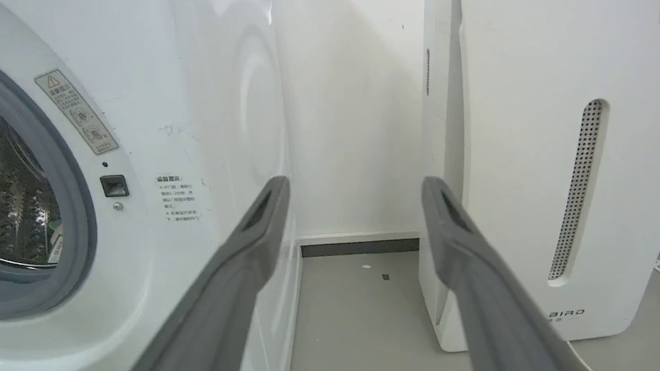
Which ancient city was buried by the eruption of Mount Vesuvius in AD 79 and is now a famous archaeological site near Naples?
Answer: The city was Pompeii.
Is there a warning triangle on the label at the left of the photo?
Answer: Yes, the label has a warning triangle on it.
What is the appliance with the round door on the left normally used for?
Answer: Washing clothes
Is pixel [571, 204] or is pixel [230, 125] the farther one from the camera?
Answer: pixel [571, 204]
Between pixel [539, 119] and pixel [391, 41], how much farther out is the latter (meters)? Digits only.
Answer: 0.295
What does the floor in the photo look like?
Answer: The floor is plain, smooth and grey.
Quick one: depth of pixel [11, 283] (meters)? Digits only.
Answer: 0.453
